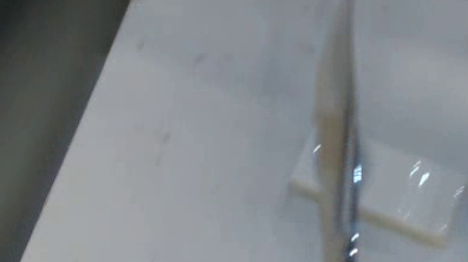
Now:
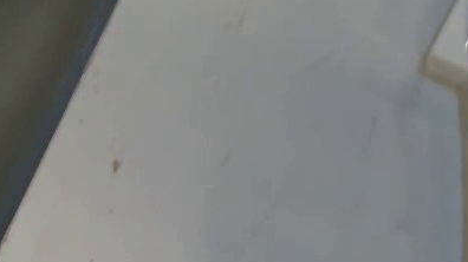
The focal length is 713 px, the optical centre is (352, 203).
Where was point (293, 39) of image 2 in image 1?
[197, 173]
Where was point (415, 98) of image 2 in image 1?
[288, 209]
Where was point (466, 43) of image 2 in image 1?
[317, 168]
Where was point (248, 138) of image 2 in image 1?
[167, 250]
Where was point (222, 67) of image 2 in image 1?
[146, 198]
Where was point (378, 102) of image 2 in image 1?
[261, 214]
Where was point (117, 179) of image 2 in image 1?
out of view
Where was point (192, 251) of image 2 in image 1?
out of view
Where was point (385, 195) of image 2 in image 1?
out of view
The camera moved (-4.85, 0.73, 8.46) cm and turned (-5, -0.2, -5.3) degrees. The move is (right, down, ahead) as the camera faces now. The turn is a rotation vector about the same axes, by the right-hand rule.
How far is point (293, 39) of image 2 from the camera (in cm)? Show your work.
In image 1: (197, 173)
Lens distortion: small
With the camera's turn undone = (197, 173) rotated by (5, 0.2, 5.3) degrees = (205, 96)
Disparity in x = 205 − 293 = -88 px
Pixels from centre = 205 − 352 = -147 px
Depth = (focal length × move right − pixels from centre × move ahead) ÷ disparity = (713 × (-4.85) − (-147) × 8.46) ÷ (-88) = (-3458.05 − (-1243.62)) ÷ (-88) = -2214.43 ÷ (-88) = 25.2 cm
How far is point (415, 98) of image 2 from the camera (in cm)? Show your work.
In image 1: (288, 209)
Lens distortion: small
With the camera's turn undone = (288, 209) rotated by (5, 0.2, 5.3) degrees = (293, 141)
Disparity in x = 293 − 415 = -122 px
Pixels from centre = 293 − 352 = -59 px
Depth = (focal length × move right − pixels from centre × move ahead) ÷ disparity = (713 × (-4.85) − (-59) × 8.46) ÷ (-122) = (-3458.05 − (-499.14)) ÷ (-122) = -2958.91 ÷ (-122) = 24.3 cm
